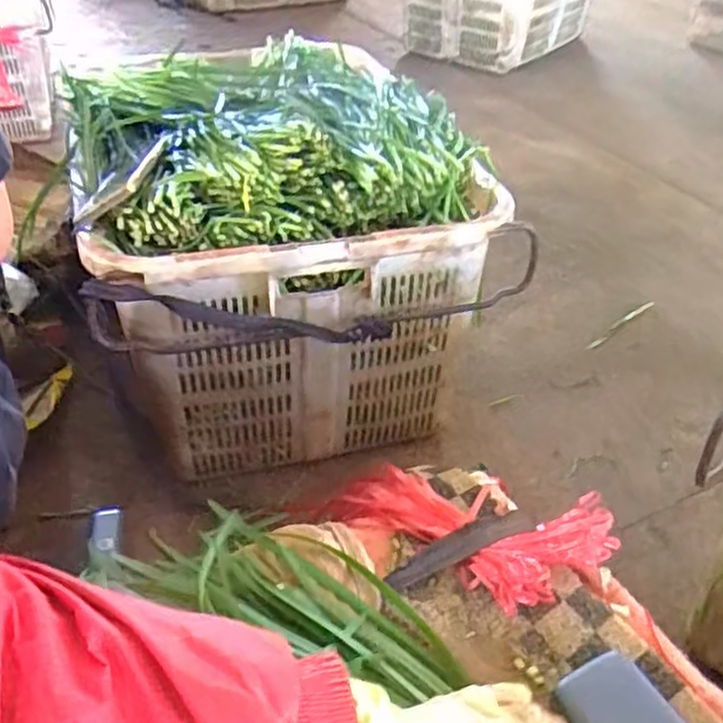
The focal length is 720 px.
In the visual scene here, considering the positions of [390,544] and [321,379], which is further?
[321,379]

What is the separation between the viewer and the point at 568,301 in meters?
1.314

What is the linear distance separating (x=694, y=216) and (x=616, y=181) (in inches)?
7.74

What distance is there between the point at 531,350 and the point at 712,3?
1.812 meters

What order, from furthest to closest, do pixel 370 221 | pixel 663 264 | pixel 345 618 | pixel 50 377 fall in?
pixel 663 264
pixel 50 377
pixel 370 221
pixel 345 618

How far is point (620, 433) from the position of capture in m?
1.032

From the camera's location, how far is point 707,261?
4.587ft

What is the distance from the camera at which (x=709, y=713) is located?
43.5 cm

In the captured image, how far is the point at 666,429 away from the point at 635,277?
0.417m

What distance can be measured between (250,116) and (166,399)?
0.343 m

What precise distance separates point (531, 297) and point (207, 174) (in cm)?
76.9

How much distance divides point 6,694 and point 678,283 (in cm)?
132.0

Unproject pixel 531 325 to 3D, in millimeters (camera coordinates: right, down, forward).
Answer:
(295, -63, 1255)

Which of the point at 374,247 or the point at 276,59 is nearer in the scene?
the point at 374,247

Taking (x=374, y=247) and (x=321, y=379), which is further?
(x=321, y=379)

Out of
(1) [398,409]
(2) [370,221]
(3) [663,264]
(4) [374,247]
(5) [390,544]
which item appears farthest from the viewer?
(3) [663,264]

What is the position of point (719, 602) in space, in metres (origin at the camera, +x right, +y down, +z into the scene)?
(0.335, 0.226, 0.667)

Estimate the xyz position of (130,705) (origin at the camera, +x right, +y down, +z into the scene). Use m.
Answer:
(-0.085, 0.127, 0.261)

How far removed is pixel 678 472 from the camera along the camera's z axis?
0.971 meters

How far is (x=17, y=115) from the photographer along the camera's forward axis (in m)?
1.741

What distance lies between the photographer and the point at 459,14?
210.4 cm

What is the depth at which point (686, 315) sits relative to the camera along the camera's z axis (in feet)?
4.105

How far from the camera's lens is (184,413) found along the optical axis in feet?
2.822
